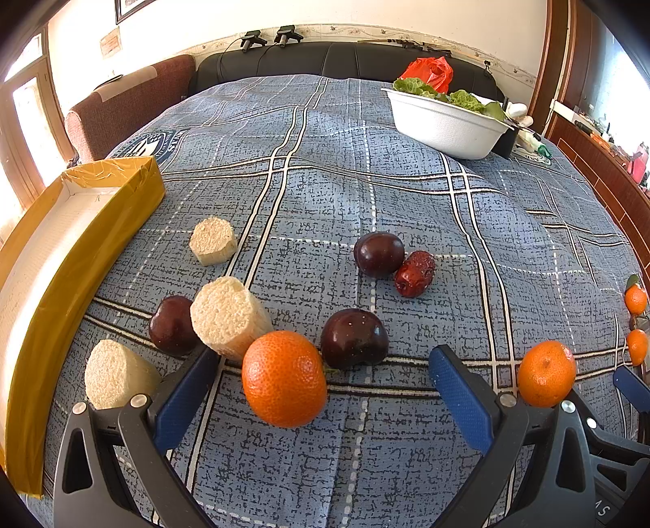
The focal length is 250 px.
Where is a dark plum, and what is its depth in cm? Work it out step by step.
Position in the image: (353, 336)
Endpoints: (320, 342), (387, 333)
Apparent size = √((387 - 320)² + (342 - 333)²) = 68 px
Actual size ≈ 2.9 cm
Distance from the camera = focal length · actual size / apparent size = 250 · 2.9 / 68 = 10.7 cm
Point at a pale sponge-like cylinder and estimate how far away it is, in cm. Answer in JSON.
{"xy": [226, 314], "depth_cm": 9.3}
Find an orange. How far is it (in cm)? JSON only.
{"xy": [283, 378], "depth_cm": 7.4}
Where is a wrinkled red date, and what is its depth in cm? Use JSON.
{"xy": [414, 275], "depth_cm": 12.1}
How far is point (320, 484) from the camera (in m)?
0.077
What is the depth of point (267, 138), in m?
0.244
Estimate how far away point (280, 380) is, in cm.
7.4
